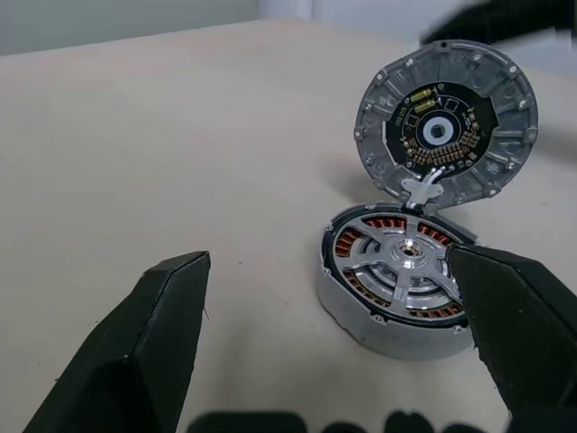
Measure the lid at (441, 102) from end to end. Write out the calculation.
Physical size: about 8.5 cm
Edges: (428, 45), (465, 202)
Size in the image = sqrt((465 - 428)^2 + (202 - 45)^2) = 161 px
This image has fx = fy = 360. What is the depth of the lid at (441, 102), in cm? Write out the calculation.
Depth = focal length * physical size / size in the image = 360 * 8.5 / 161 = 19.0 cm
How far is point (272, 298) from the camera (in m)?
0.18
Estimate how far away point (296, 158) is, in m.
0.28
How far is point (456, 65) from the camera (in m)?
0.17
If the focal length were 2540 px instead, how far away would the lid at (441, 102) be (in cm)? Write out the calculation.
Depth = focal length * physical size / size in the image = 2540 * 8.5 / 161 = 134.1 cm
